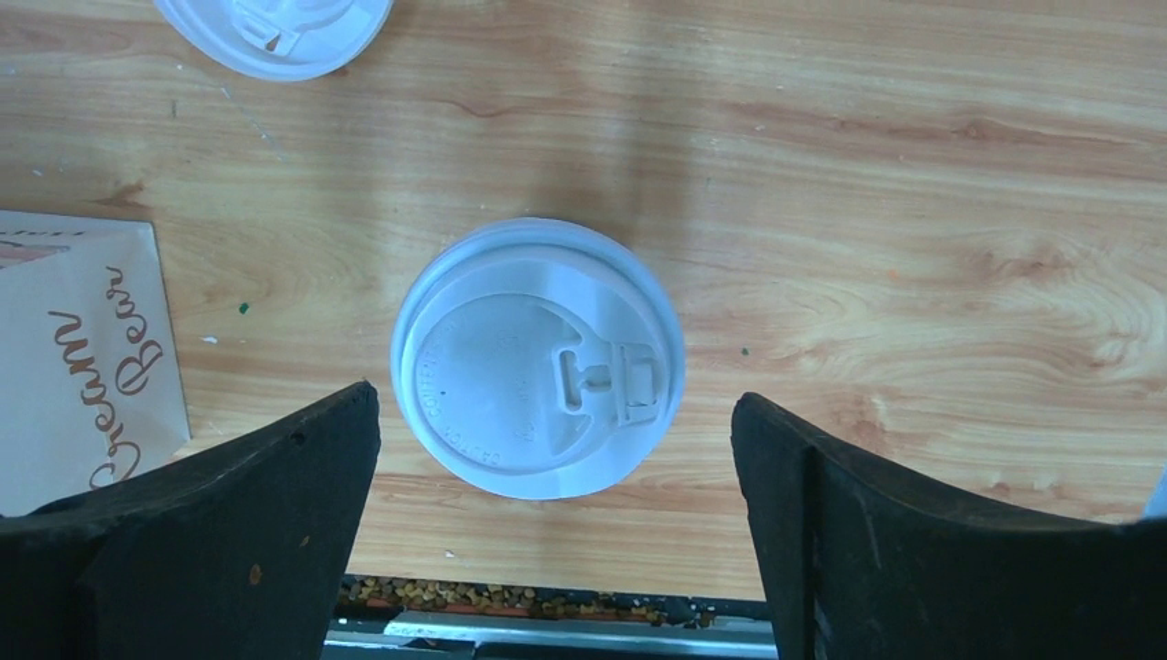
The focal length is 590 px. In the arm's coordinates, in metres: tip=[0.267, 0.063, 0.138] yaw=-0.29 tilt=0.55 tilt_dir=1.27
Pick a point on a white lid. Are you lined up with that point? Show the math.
White lid: at (537, 354)
Going straight down, the gripper lands at: (557, 364)
Error right in the picture: about -0.006 m
Error up in the picture: about 0.003 m
Picture right, in the arm's axes = (cos(yaw), sin(yaw)) = (cos(-0.29), sin(-0.29)) = (0.958, -0.286)
Picture up, in the arm's axes = (-sin(yaw), cos(yaw)) = (0.286, 0.958)
Move = error right * picture right + error up * picture up = -0.006 * (0.958, -0.286) + 0.003 * (0.286, 0.958) = (-0.005, 0.005) m
Target = tip + move = (0.267, 0.063) + (-0.005, 0.005) = (0.262, 0.068) m
Length of the move = sqrt((-0.005)^2 + 0.005^2) = 0.007 m
Lined up (within 0.02 m)? 0.007 < 0.02, so yes
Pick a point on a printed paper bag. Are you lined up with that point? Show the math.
Printed paper bag: at (95, 426)
Going straight down, the gripper lands at: (557, 364)
Error right in the picture: about -0.186 m
Error up in the picture: about -0.045 m
Picture right, in the arm's axes = (cos(yaw), sin(yaw)) = (cos(-0.29), sin(-0.29)) = (0.958, -0.286)
Picture up, in the arm's axes = (-sin(yaw), cos(yaw)) = (0.286, 0.958)
Move = error right * picture right + error up * picture up = -0.186 * (0.958, -0.286) + (-0.045) * (0.286, 0.958) = (-0.191, 0.010) m
Target = tip + move = (0.267, 0.063) + (-0.191, 0.010) = (0.076, 0.073) m
Length of the move = sqrt((-0.191)^2 + 0.010^2) = 0.191 m
Lined up (within 0.02 m)? 0.191 >= 0.02, so no
